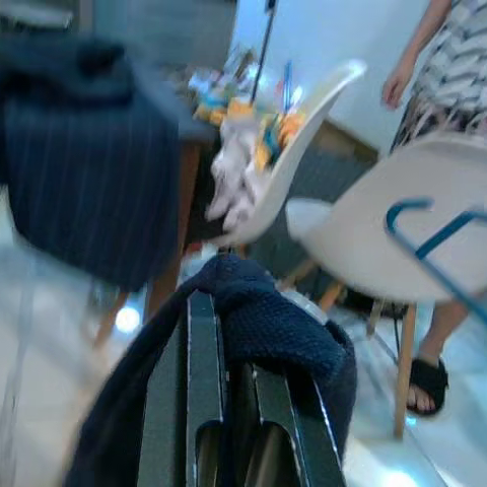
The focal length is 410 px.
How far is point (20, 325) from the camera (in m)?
1.140
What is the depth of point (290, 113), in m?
0.856
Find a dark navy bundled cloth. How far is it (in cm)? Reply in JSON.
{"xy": [62, 129], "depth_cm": 47.8}
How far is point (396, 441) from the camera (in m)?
1.038
